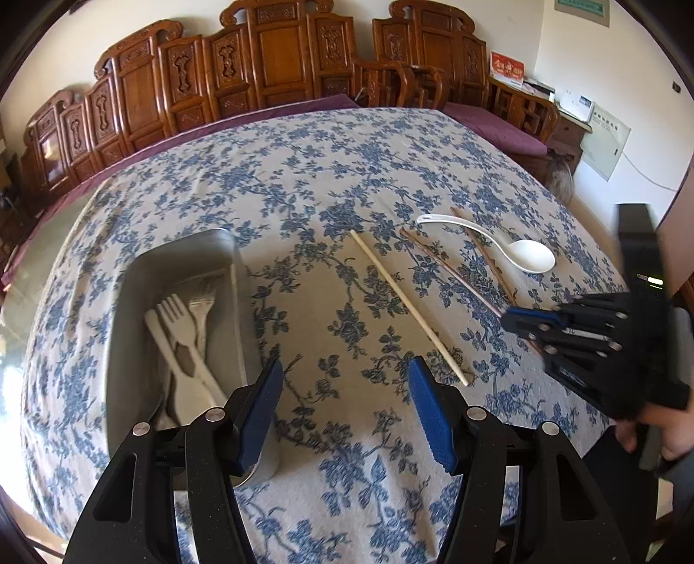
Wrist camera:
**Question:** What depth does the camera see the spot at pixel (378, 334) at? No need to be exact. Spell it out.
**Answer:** Two hundred eighteen millimetres

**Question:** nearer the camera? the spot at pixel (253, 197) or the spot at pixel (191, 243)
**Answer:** The spot at pixel (191, 243)

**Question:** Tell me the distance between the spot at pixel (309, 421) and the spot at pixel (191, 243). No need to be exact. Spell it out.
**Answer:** One hundred eighty-nine millimetres

